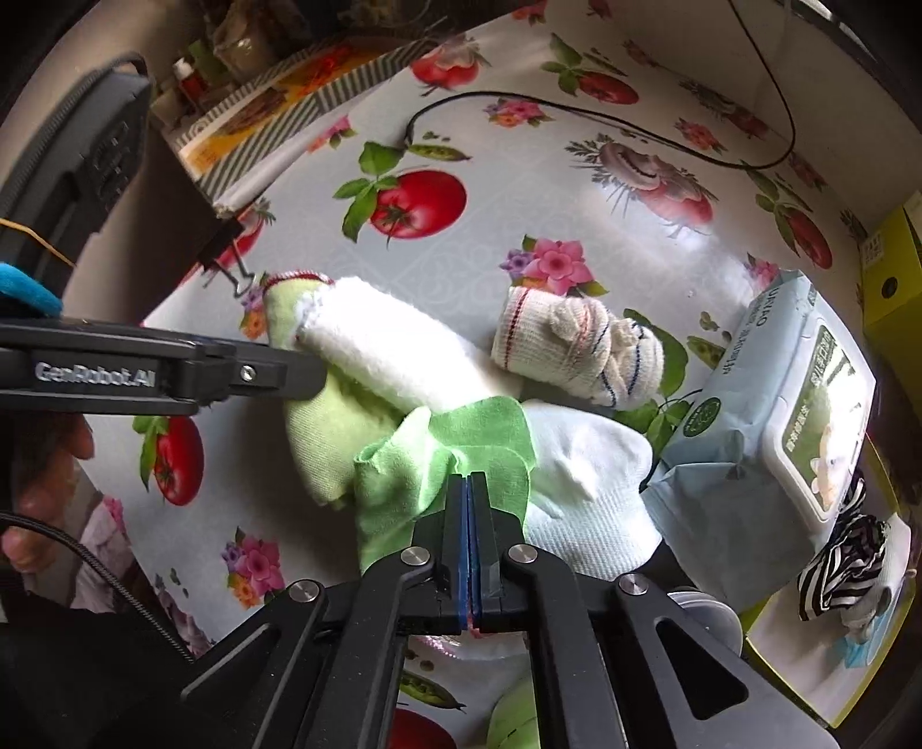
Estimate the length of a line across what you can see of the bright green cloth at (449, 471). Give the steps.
Physical size ≈ 7.1 cm
Opposite edges: (355, 501), (532, 445)
Size in pixels = √((532 - 355)² + (501 - 445)²) = 186 px
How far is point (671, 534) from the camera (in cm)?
12.5
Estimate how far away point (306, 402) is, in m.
0.138
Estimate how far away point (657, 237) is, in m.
0.191
